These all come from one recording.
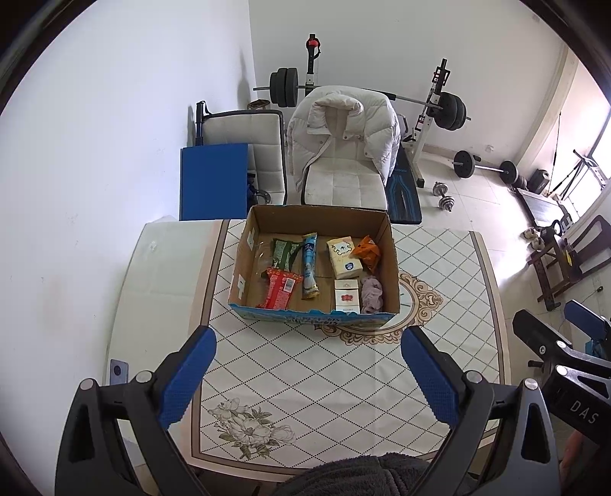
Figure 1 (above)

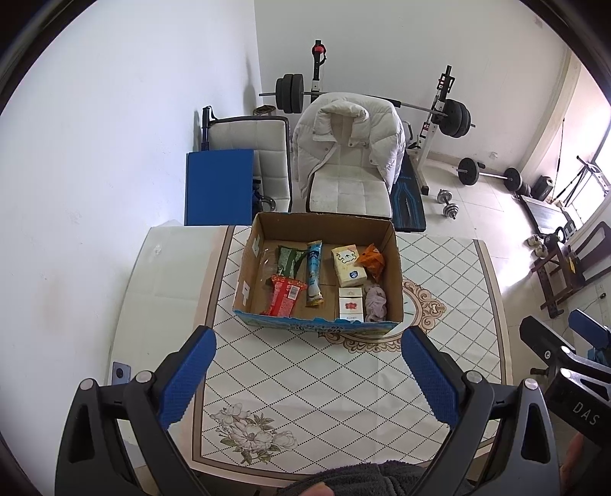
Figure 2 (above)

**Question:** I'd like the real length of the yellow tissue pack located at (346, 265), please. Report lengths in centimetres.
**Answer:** 10.4 centimeters

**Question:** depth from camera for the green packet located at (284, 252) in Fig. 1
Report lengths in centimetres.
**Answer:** 55.8 centimeters

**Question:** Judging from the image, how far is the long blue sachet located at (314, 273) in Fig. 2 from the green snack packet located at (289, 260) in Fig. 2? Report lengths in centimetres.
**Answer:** 7.0 centimeters

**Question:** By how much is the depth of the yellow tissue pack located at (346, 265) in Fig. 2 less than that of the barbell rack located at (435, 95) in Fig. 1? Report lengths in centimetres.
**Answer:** 76.4 centimeters

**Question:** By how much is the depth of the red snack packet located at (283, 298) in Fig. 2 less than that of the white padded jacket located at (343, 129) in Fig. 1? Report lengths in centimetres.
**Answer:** 61.3 centimeters

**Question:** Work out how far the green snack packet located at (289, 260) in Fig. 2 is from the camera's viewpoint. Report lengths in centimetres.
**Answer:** 56.2 centimeters

